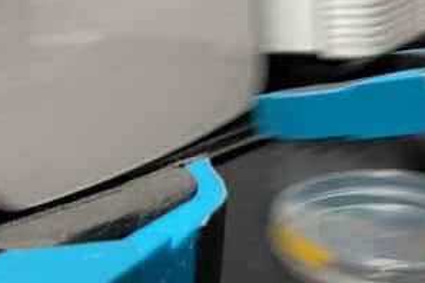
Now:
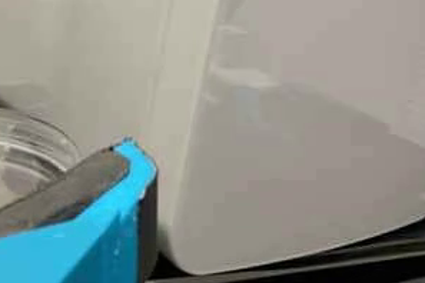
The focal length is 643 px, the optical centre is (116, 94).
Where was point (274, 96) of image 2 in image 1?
[33, 25]
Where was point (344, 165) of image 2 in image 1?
[133, 73]
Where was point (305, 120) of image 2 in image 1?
[76, 41]
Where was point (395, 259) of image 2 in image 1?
[214, 144]
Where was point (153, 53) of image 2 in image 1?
out of view
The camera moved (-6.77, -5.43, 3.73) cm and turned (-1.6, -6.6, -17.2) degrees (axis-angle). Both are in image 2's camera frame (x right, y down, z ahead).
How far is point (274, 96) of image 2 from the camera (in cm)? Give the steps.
In image 1: (33, 25)
Lens distortion: small
Corrected for the turn = (33, 25) rotated by (1.6, 6.6, 17.2) degrees = (133, -3)
Disparity in x = 133 - 274 = -141 px
Pixels from centre = 133 - 116 = 17 px
Depth = (focal length · move right - pixels from centre · move ahead) / disparity = (643 · (-6.77) - 17 · 3.73) / (-141) = (-4353.11 - 63.41) / (-141) = -4416.52 / (-141) = 31.3 cm
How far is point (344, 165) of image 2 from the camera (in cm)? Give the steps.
In image 1: (133, 73)
Lens distortion: small
Corrected for the turn = (133, 73) rotated by (1.6, 6.6, 17.2) degrees = (215, 72)
Disparity in x = 215 - 344 = -129 px
Pixels from centre = 215 - 116 = 99 px
Depth = (focal length · move right - pixels from centre · move ahead) / disparity = (643 · (-6.77) - 99 · 3.73) / (-129) = (-4353.11 - 369.27) / (-129) = -4722.38 / (-129) = 36.6 cm
